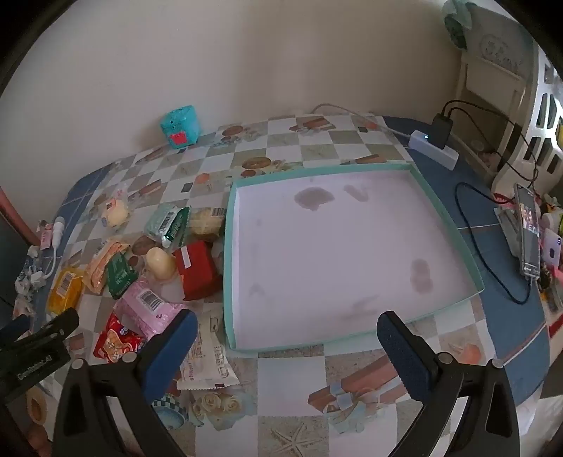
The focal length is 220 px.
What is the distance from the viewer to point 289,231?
0.277m

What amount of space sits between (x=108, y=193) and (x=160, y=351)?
562 millimetres

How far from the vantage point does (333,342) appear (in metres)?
0.200

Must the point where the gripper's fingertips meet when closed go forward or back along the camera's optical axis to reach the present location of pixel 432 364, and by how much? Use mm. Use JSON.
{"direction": "back", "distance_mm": 73}

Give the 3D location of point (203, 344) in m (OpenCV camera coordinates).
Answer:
(-0.082, 0.097, 0.192)

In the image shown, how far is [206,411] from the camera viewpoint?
165 millimetres

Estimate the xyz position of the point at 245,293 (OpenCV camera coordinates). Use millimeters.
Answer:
(-44, 50, 237)

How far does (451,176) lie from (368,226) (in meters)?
0.257

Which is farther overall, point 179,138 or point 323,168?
point 179,138

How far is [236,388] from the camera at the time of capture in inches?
7.09

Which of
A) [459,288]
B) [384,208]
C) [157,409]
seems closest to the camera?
[157,409]

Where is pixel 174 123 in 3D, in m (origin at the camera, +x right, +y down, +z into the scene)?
(-0.255, -0.287, 0.391)

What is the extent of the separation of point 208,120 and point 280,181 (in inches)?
13.77

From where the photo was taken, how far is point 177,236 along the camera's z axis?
29.8 cm

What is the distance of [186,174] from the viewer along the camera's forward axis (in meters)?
0.386

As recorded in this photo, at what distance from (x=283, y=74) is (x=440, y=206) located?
44.2 centimetres

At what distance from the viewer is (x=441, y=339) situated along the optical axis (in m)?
0.181

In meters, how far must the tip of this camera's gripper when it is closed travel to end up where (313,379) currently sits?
0.107

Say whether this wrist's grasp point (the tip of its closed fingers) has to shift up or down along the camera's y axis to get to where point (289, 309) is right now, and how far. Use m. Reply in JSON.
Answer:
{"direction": "down", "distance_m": 0.028}

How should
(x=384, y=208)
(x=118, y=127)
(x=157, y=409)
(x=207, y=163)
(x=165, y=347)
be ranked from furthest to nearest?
(x=118, y=127)
(x=207, y=163)
(x=384, y=208)
(x=157, y=409)
(x=165, y=347)

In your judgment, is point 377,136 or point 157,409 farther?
point 377,136

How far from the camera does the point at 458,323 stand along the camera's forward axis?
0.611ft

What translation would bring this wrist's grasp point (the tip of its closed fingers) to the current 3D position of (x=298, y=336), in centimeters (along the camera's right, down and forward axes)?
(1.2, 5.3, 7.7)

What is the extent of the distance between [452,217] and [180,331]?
37.6 centimetres

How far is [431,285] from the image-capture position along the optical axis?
8.50 inches

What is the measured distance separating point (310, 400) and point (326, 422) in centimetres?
2.8

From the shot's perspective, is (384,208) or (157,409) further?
(384,208)
